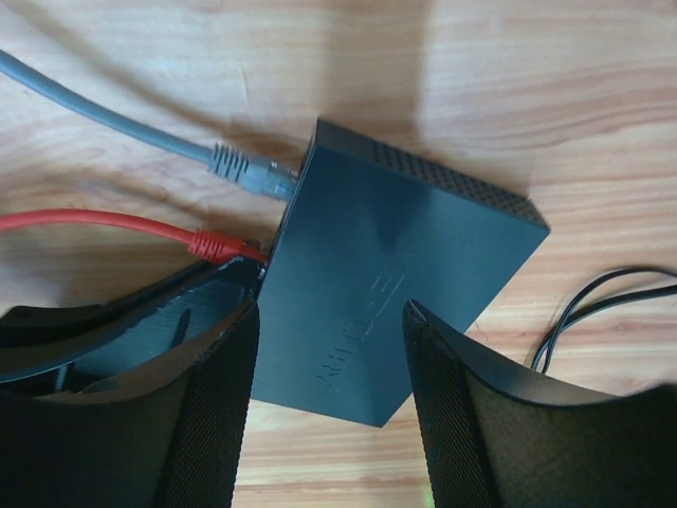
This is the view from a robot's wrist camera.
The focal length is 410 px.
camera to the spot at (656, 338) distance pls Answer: 23.6cm from the camera.
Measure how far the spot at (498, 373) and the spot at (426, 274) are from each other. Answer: Estimated: 9.5cm.
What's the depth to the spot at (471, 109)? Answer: Its depth is about 15.6cm.
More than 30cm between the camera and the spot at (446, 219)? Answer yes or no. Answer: No.
